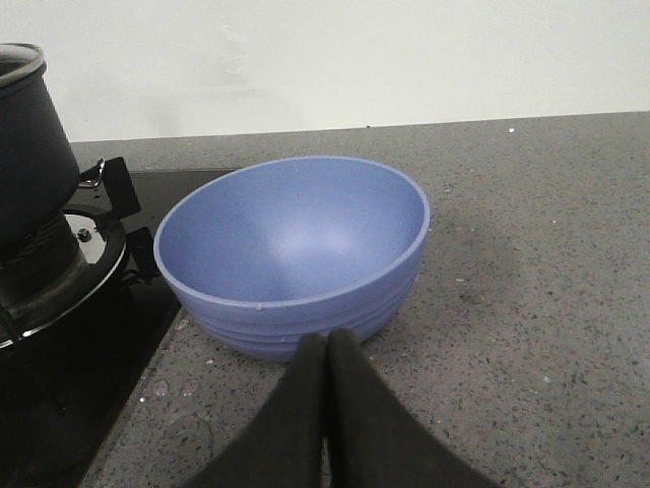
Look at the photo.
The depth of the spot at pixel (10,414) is 266 millimetres.
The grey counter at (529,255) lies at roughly 334 millimetres from the camera.
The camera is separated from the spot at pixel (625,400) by 237 millimetres.
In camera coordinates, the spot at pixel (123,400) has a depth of 268 millimetres.
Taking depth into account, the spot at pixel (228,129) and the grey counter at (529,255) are 382 millimetres apart.
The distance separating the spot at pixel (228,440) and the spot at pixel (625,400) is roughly 190 millimetres.
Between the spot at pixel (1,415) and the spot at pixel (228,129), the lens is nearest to the spot at pixel (1,415).
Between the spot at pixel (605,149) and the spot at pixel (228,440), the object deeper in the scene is the spot at pixel (605,149).
